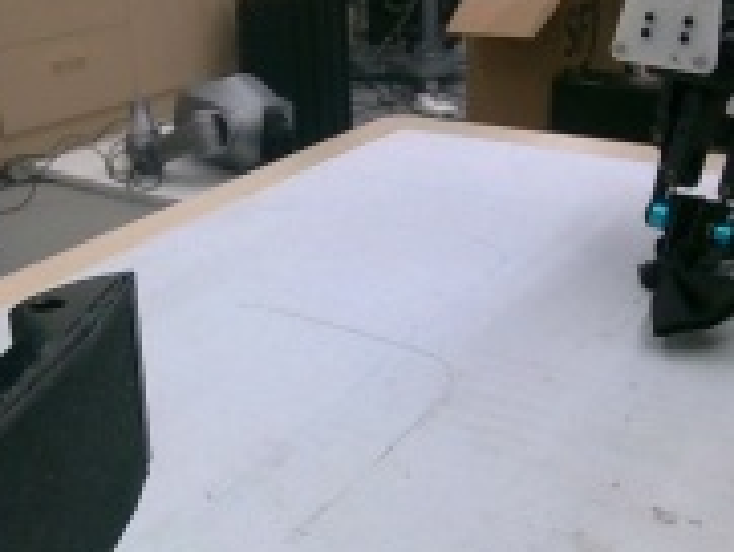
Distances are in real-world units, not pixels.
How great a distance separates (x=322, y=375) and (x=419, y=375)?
0.139 ft

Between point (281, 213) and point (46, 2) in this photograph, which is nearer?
point (281, 213)

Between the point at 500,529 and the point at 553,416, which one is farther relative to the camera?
the point at 553,416

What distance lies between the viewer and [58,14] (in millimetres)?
2916

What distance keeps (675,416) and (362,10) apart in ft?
11.931

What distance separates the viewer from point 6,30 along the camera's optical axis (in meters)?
2.783

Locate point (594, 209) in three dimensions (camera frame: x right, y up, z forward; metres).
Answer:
(0.145, 0.043, 0.559)

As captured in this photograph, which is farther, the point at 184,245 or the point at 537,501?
the point at 184,245

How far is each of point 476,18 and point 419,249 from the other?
199.2cm

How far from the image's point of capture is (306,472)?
32.2 cm

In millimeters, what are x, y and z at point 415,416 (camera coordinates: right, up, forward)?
(20, -56, 353)

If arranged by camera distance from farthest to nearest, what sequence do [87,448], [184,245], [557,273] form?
[184,245]
[557,273]
[87,448]

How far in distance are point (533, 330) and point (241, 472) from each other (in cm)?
16.0

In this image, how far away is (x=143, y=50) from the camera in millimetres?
3218

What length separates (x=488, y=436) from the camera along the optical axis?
338mm

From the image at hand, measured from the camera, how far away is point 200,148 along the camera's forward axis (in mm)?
2569

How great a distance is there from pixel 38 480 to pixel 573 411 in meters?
0.300

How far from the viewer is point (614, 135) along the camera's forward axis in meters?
2.250

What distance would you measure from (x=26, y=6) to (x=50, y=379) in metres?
3.069

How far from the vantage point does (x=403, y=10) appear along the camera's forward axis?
12.336 ft

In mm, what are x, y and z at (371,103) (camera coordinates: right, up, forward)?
(19, 677, 3469)

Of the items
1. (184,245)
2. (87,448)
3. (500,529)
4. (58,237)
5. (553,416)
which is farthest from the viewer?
(58,237)

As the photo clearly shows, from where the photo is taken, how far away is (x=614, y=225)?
529 millimetres
